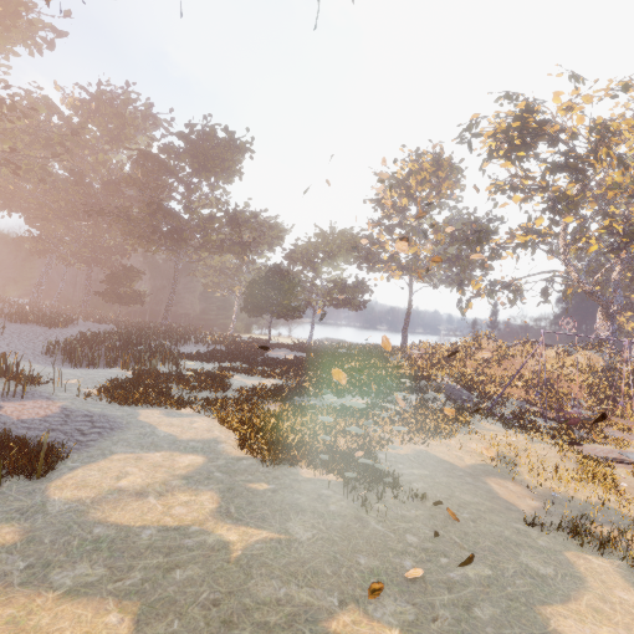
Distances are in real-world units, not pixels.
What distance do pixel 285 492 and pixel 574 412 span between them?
23561 millimetres

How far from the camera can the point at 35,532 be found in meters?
7.72

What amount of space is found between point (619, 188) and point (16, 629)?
41951 mm

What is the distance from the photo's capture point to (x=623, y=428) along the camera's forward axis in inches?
1066

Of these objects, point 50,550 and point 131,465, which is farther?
point 131,465

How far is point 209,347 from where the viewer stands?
39.2m

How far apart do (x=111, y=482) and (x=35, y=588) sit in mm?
3567

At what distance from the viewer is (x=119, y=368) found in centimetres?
2513

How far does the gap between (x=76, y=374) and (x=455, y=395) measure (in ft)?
83.3

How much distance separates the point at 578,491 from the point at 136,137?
66.3 meters

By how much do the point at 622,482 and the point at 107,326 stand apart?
51.6 meters

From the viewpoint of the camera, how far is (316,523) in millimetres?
8888

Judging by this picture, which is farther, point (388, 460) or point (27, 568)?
point (388, 460)

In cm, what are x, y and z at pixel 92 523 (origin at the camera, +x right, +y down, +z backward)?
(-428, 395, -815)

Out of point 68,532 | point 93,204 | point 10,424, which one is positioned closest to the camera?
point 68,532

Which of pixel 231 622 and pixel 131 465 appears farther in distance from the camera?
pixel 131 465

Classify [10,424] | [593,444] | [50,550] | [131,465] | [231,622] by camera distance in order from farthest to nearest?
[593,444] > [10,424] > [131,465] > [50,550] > [231,622]

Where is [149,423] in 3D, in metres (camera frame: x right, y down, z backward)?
(-5.83, 3.69, -14.57)

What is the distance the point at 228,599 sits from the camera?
6463mm

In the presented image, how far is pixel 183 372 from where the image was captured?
24878 mm

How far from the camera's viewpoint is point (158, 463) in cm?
1125

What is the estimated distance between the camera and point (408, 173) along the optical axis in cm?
5827

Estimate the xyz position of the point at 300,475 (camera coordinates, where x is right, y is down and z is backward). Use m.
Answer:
(-0.43, 4.36, -11.35)
